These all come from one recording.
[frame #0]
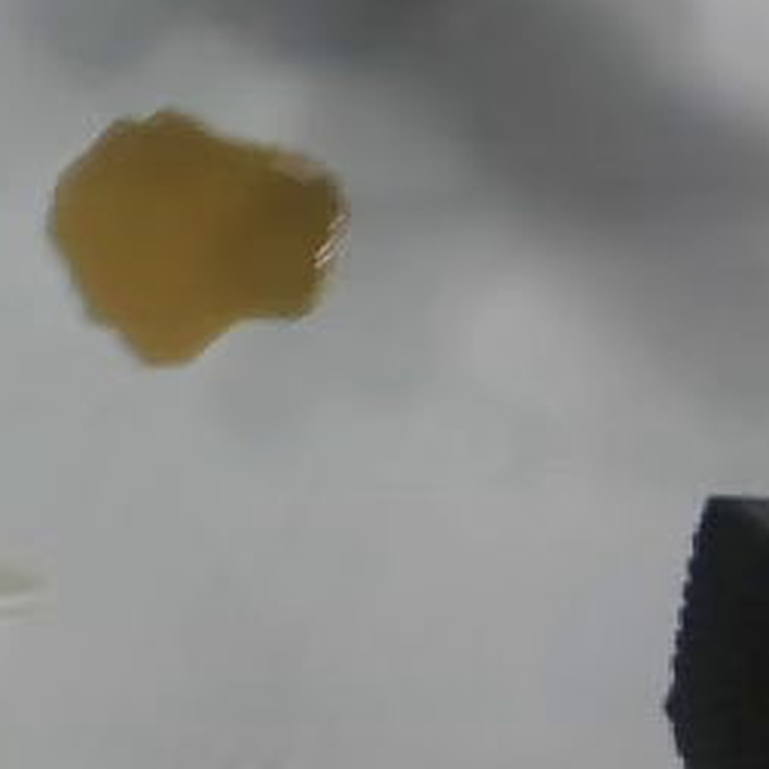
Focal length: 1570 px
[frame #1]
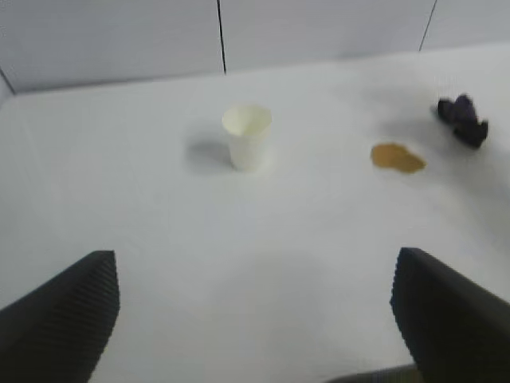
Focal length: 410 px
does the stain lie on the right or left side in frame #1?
right

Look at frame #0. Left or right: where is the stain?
left

